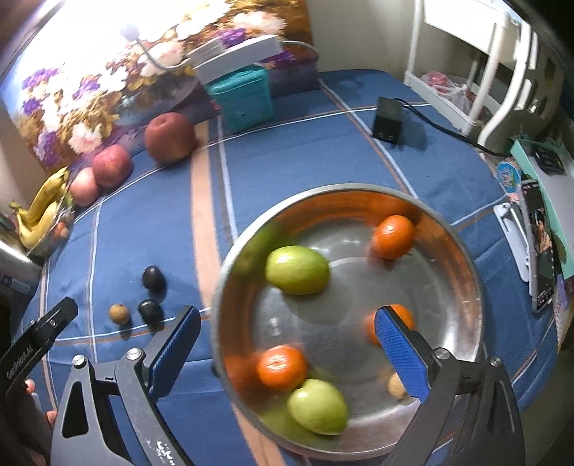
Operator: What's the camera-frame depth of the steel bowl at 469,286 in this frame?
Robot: about 5.7 in
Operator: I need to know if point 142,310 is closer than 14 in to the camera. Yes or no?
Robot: yes
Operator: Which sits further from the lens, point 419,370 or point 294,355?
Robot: point 294,355
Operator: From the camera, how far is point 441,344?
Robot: about 5.9 in
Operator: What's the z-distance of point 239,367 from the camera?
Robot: about 6.0 in
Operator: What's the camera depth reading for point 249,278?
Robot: about 7.3 in
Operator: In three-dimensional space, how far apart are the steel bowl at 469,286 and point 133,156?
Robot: about 20.8 in
